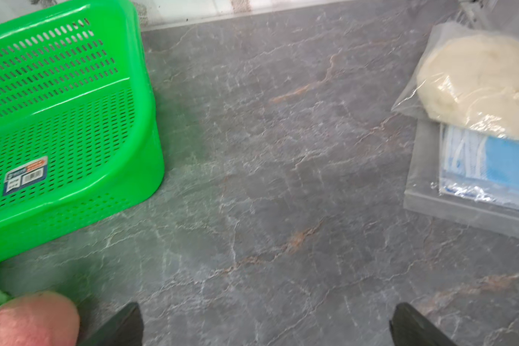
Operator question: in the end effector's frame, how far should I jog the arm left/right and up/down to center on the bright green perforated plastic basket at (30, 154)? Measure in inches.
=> left by 12.5 inches; down by 1.6 inches
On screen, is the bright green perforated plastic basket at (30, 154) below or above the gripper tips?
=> above
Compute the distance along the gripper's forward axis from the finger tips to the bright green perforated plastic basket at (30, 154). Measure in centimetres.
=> 25.1 centimetres
